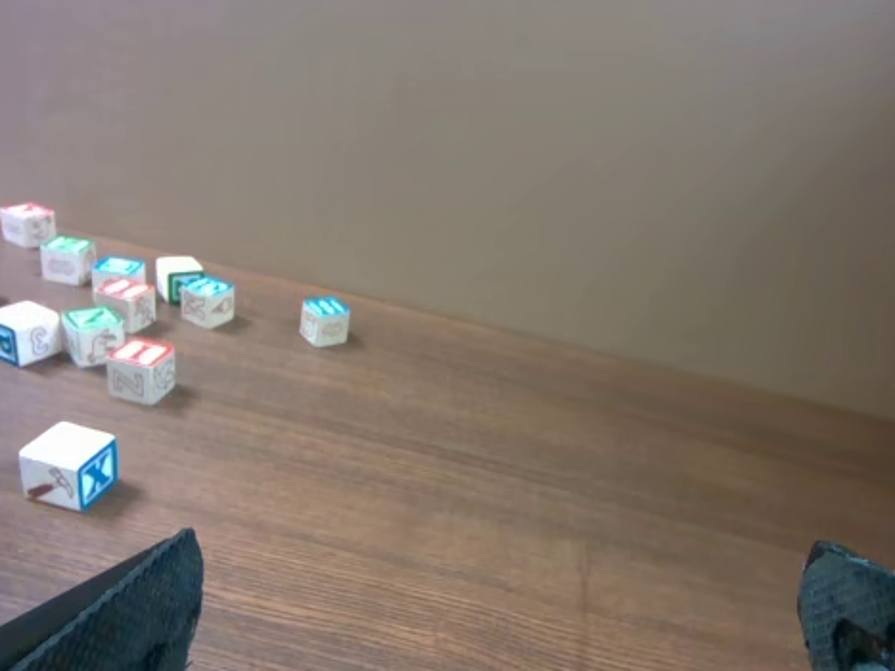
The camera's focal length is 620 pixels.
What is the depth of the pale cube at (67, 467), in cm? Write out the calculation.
Physical span ~ 3.9 cm
Endpoints: (58, 504), (79, 426)
Span in the image = sqrt((79 - 58)**2 + (504 - 426)**2) = 81 px
Distance = focal length * physical span / span in the image = 620 * 3.9 / 81 = 29.9 cm
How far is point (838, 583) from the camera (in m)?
0.084
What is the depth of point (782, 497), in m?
0.477
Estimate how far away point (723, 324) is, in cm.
63.4
